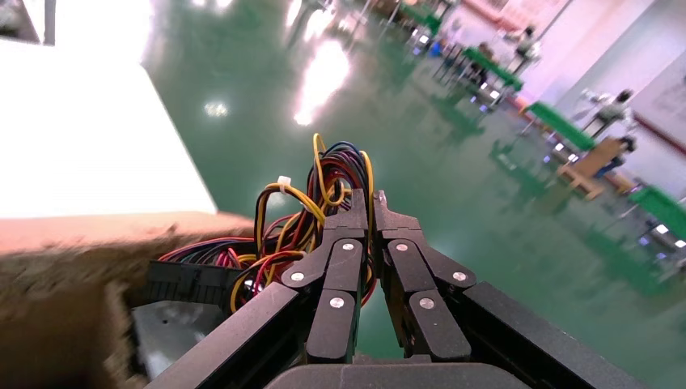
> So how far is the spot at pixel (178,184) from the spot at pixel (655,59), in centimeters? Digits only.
735
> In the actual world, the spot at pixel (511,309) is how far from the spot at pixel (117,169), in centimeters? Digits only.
61
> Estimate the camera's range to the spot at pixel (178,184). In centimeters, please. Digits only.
58
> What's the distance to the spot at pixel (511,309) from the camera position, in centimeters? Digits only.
9
